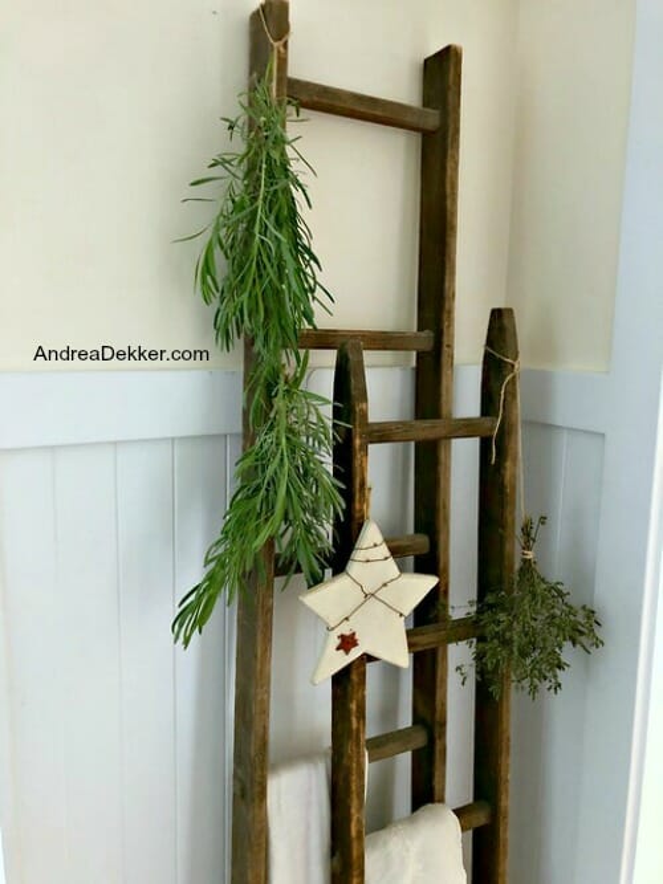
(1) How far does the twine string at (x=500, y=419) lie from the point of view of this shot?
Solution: Depth: 1.44 metres.
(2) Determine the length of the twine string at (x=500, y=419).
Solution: It's 0.26 metres long.
